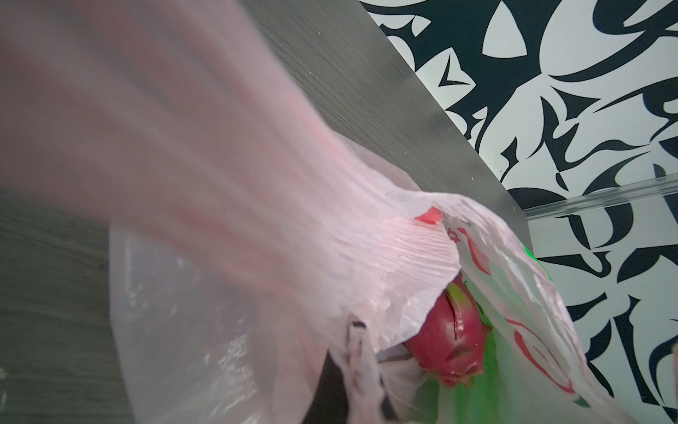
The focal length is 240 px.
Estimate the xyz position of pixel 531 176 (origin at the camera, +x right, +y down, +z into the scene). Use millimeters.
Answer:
(576, -81, 725)

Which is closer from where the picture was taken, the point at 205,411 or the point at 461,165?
the point at 205,411

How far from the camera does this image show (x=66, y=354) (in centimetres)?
11.8

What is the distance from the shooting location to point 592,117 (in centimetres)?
55.4

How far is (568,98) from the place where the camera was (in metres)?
0.529

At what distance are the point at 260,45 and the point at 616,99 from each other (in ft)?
2.410

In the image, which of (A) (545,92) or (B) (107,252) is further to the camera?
(A) (545,92)

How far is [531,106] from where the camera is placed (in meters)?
0.556

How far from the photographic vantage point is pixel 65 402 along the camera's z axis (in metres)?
0.114

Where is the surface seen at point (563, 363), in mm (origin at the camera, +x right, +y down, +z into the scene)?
(135, 91, 145)

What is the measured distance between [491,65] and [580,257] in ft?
2.002

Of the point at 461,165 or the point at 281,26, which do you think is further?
the point at 461,165

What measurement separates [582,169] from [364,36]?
28.42 inches

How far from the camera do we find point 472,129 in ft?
2.060

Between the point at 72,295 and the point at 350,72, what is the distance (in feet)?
1.154

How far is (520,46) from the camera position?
465 millimetres

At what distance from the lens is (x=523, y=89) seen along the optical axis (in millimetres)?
529
